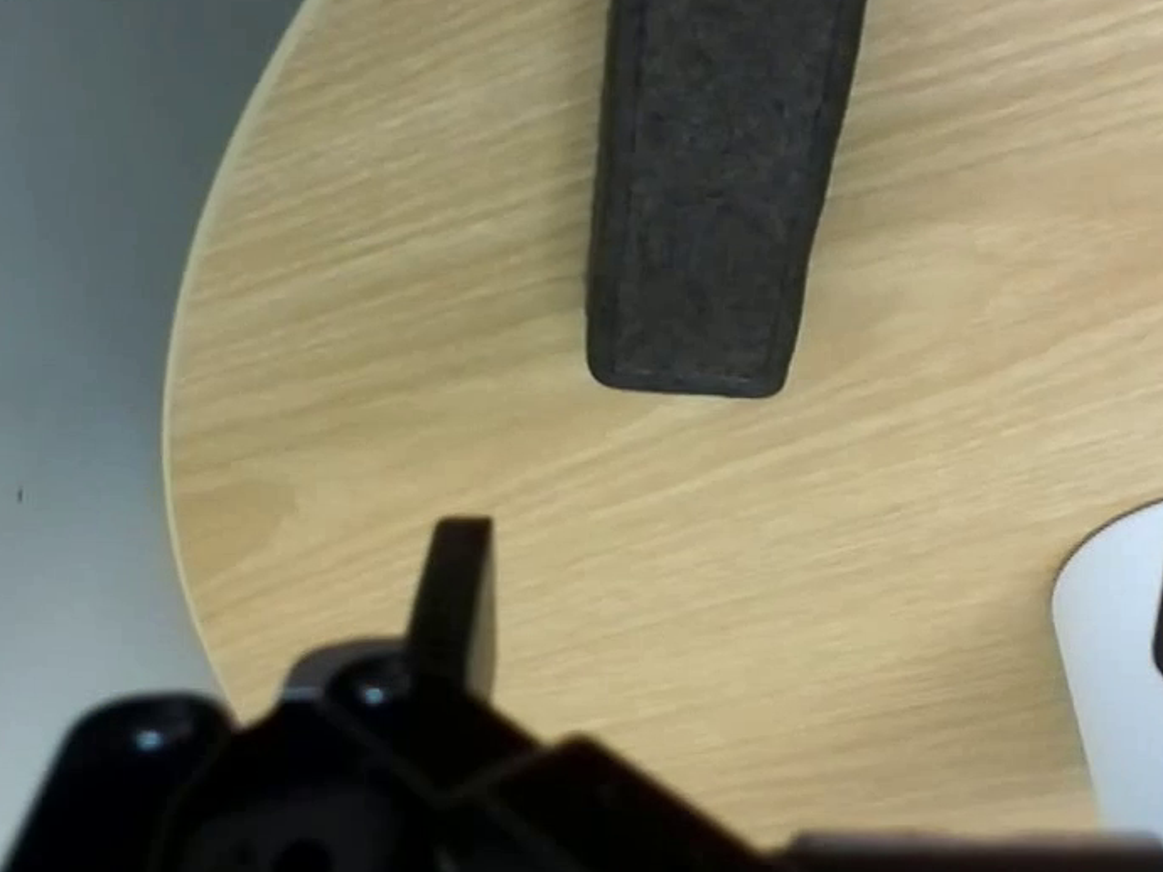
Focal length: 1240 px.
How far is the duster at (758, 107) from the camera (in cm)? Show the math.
Actual size ~ 5.0 cm
Edges: (602, 97), (844, 114)
Apparent size = sqrt((844 - 602)**2 + (114 - 97)**2) = 243 px
Depth = focal length * actual size / apparent size = 1240 * 5.0 / 243 = 25.5 cm
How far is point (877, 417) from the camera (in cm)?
34.2
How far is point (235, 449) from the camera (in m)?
0.357
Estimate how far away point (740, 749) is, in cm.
45.8
